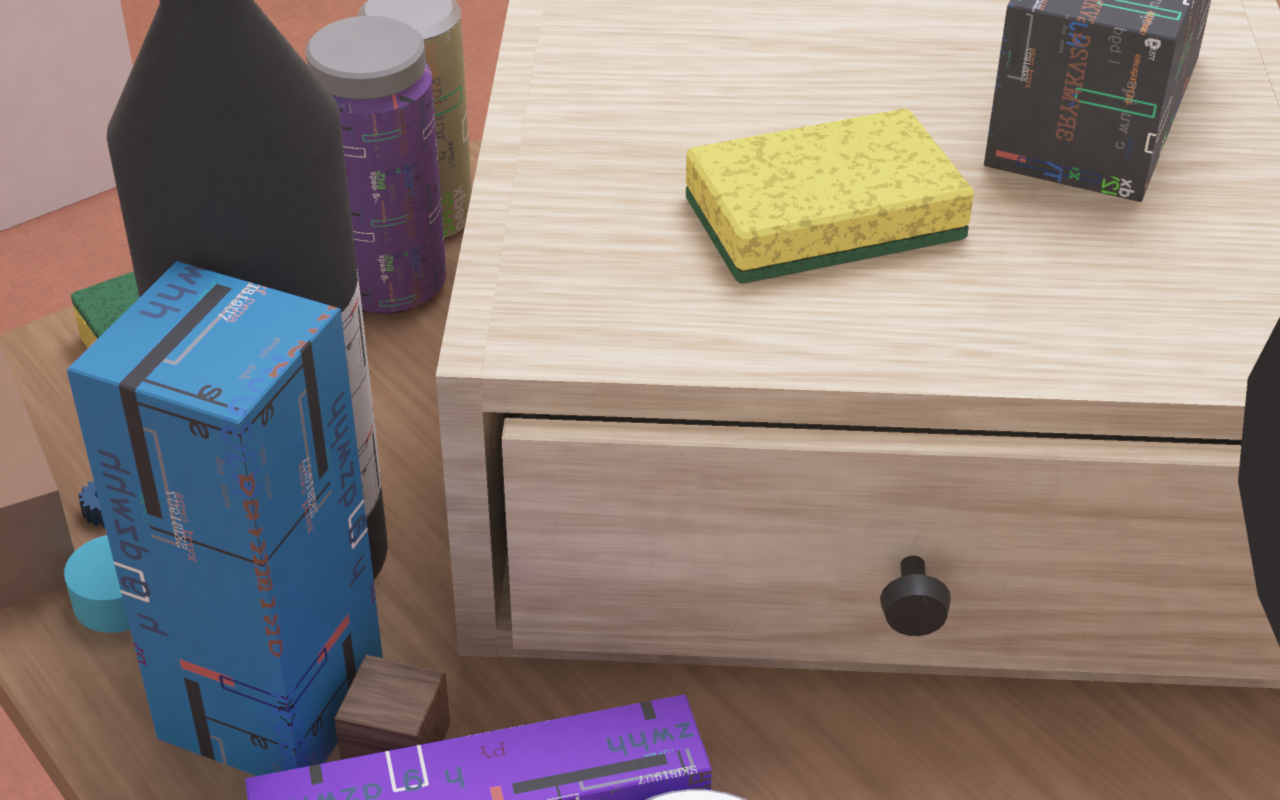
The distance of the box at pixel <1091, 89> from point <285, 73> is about 0.33 metres.
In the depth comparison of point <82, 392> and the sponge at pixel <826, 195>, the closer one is point <82, 392>.
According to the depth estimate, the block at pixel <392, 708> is 0.78 metres from the camera.
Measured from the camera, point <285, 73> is 0.72 metres away.
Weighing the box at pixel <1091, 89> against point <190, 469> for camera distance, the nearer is point <190, 469>.
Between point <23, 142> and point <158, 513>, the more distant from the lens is point <23, 142>.
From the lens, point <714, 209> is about 0.80 metres away.
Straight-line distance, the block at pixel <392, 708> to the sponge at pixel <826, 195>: 0.27 metres.
